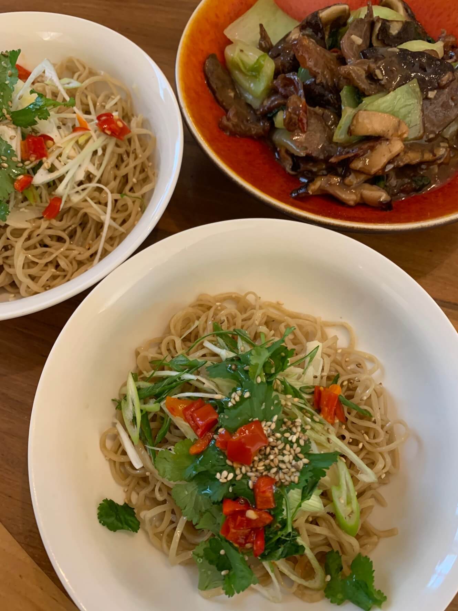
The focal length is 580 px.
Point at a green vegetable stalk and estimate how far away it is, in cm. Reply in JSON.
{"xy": [345, 501], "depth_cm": 28.8}
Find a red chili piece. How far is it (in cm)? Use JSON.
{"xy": [247, 443], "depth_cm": 27.2}
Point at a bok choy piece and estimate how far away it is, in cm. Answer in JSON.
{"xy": [390, 105], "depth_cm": 35.9}
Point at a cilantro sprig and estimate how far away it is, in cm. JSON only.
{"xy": [37, 110], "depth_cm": 35.2}
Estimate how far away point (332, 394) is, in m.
0.31
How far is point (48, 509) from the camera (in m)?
0.27
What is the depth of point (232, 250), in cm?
33.5
